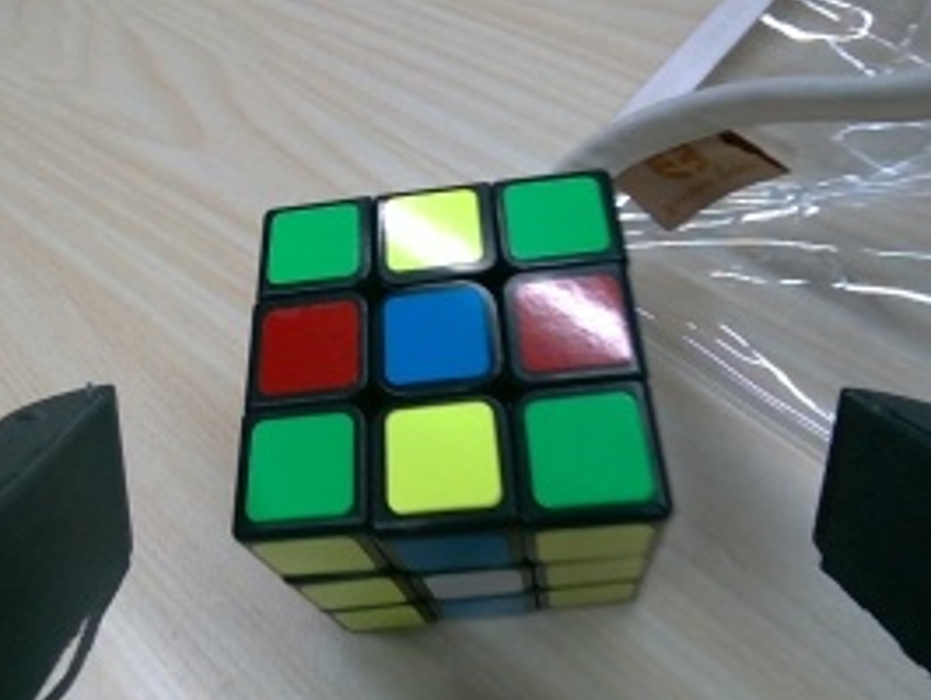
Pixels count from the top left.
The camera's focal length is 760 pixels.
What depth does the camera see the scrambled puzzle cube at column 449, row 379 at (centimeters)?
10.3
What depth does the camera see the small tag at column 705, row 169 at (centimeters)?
14.8
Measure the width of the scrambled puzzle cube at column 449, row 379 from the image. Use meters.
0.054
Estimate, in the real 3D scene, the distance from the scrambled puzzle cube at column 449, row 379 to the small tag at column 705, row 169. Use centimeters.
8.0
